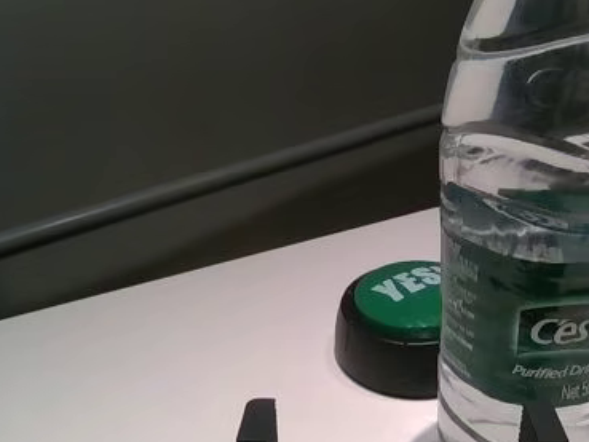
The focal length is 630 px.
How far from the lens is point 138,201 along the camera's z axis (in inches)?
26.51

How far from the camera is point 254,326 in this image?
36.8cm

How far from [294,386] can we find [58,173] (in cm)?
58.2

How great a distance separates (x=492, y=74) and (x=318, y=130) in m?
0.777

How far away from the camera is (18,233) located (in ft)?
2.071

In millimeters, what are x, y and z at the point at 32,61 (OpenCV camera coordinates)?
(-292, -179, 746)

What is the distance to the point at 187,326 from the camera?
37.7cm

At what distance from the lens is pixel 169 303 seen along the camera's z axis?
1.320 ft

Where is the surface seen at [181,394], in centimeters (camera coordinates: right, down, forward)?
(-5.7, 8.8, 32.0)

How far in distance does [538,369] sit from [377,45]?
805 mm

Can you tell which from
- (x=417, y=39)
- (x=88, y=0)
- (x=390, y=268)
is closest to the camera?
(x=390, y=268)

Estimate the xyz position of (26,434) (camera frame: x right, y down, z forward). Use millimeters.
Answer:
(-127, 102, 309)

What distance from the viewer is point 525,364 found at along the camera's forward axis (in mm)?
183

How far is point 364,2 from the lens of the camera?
894 mm

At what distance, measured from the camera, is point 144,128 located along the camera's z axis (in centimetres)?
82.7

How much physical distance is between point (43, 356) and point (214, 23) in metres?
0.556

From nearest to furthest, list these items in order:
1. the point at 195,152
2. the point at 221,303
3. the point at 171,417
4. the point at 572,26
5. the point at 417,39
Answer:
the point at 572,26, the point at 171,417, the point at 221,303, the point at 195,152, the point at 417,39

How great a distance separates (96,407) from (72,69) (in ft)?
1.786

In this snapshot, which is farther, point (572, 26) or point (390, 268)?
point (390, 268)

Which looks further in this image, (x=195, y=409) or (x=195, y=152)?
(x=195, y=152)

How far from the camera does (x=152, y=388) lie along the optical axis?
1.079 feet

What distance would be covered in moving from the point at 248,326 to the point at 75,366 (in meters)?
0.095
